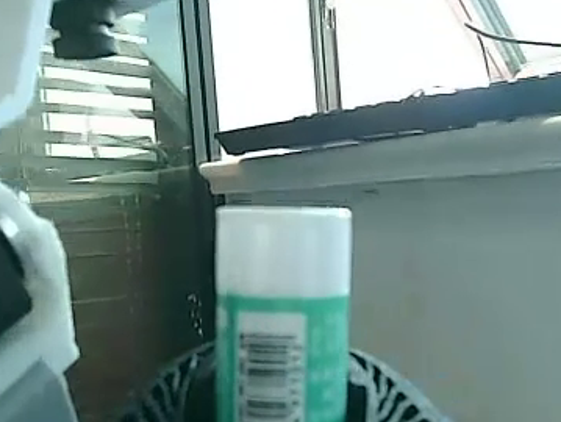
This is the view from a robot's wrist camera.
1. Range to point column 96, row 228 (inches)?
roughly 29.5 in
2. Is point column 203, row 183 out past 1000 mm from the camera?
no
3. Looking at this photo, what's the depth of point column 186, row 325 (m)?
roughly 0.788 m
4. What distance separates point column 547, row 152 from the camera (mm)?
roughly 400 mm
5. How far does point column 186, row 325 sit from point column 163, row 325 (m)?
roughly 0.028 m
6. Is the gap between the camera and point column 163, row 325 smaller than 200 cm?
yes
